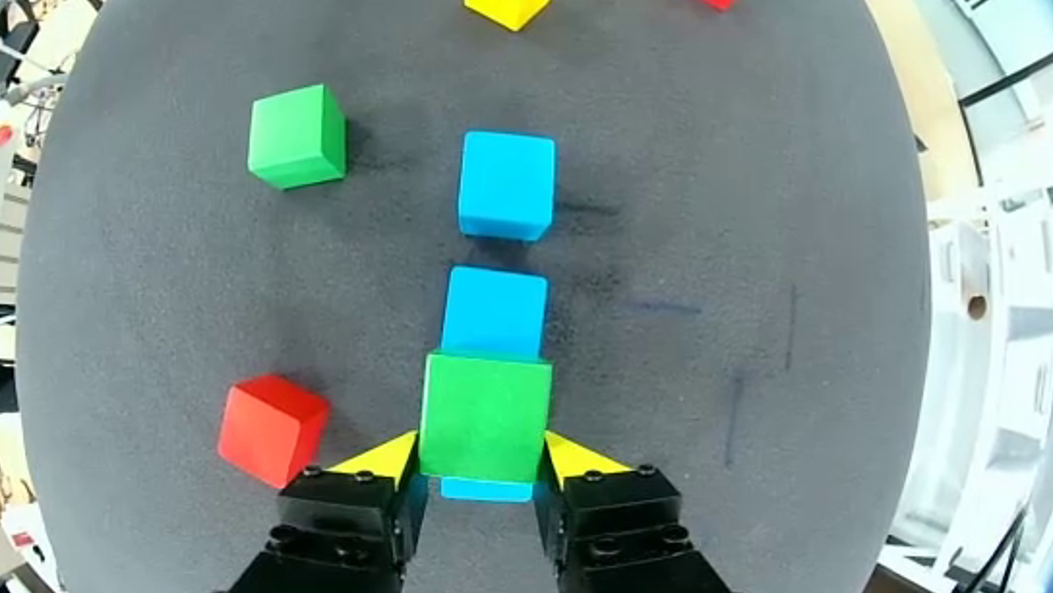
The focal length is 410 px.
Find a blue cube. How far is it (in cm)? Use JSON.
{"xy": [506, 167], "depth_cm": 12.4}
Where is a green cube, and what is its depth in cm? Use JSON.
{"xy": [484, 404], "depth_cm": 8.3}
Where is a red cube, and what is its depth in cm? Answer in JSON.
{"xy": [273, 417], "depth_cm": 11.6}
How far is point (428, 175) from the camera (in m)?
0.152
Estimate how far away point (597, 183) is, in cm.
15.2
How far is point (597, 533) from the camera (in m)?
0.067
